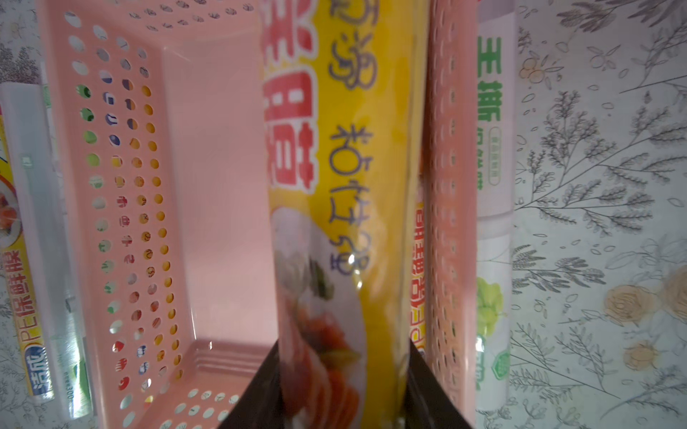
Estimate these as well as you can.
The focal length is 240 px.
the surface at (103, 287) to the glossy yellow roll at (345, 149) straight line (m): 0.227
farther of the surface at (103, 287) and the glossy yellow roll at (345, 149): surface at (103, 287)
true distance the surface at (232, 276) to the surface at (538, 349) (m): 0.271
